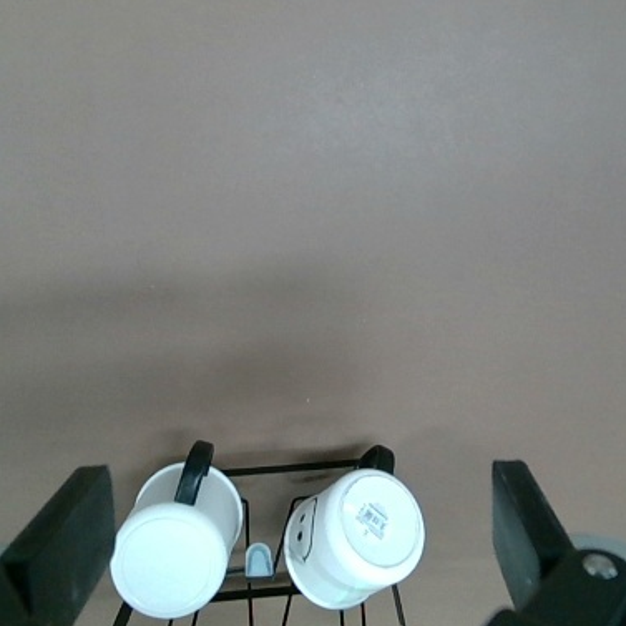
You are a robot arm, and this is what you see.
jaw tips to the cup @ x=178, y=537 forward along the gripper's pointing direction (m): 0.282
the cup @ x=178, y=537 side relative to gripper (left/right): left
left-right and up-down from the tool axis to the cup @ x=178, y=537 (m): 0.109 left, 0.190 down
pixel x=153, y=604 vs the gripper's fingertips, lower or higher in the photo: lower
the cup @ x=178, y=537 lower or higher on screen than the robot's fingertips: lower
